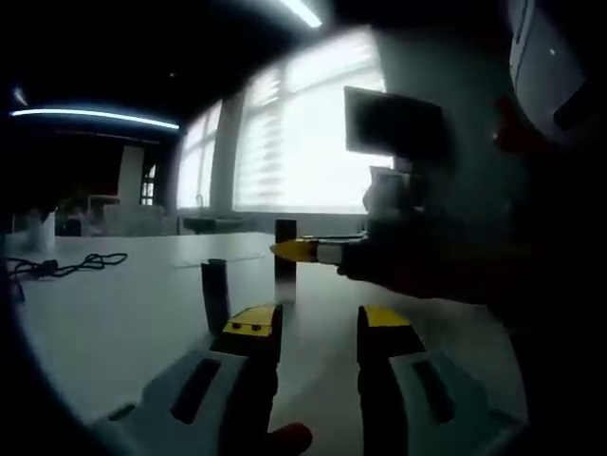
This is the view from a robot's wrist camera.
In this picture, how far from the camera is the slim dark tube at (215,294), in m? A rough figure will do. Somewhere near 0.18 m.
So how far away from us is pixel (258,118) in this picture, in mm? Around 2032 mm.
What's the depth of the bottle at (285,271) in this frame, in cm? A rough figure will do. 28 cm, roughly.
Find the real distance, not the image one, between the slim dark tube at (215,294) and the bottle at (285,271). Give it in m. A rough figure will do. I get 0.12 m.
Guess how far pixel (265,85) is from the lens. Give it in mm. It's 1999 mm away.
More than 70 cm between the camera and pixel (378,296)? No
